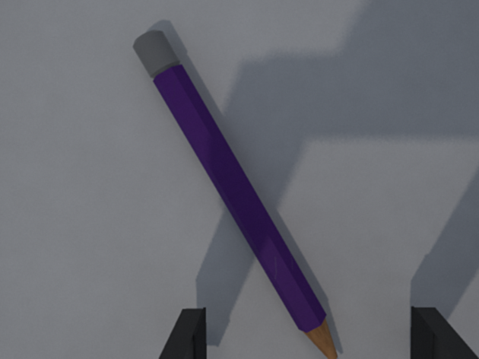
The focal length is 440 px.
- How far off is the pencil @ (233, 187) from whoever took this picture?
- Roughly 12.5 centimetres.
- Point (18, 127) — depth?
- It's about 13.3 centimetres away.
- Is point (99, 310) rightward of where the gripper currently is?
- no
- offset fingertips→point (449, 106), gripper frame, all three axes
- Head 4.2 centimetres right, 7.0 centimetres up and 0.6 centimetres forward.
